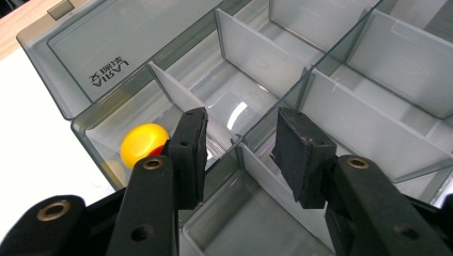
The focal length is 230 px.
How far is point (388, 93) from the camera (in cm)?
14.2
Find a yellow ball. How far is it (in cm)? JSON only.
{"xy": [140, 143], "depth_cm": 12.6}
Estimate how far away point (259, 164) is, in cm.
9.3
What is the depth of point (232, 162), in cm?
11.0
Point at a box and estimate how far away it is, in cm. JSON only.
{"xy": [342, 114], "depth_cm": 11.3}
